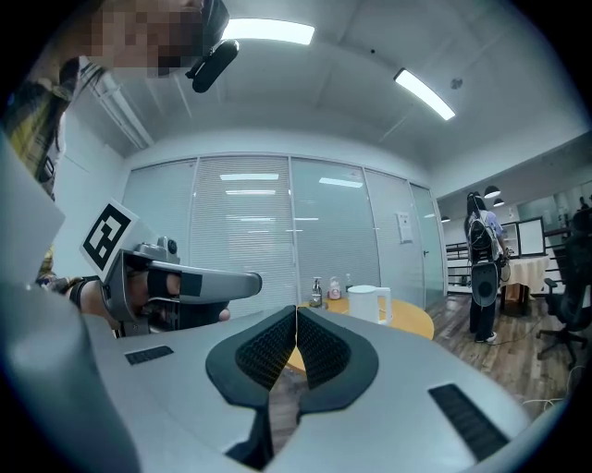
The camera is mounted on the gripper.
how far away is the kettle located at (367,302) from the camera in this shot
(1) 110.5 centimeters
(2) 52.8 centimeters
(2) 52.8 centimeters

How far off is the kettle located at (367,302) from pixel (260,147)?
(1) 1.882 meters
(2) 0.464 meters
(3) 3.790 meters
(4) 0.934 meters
(1) 1.882 meters

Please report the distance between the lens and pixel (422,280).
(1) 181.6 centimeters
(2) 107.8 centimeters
(1) 181.6 centimeters

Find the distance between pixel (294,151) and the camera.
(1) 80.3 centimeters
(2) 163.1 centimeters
(2) 163.1 centimeters

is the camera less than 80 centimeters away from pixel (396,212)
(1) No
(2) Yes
(1) No

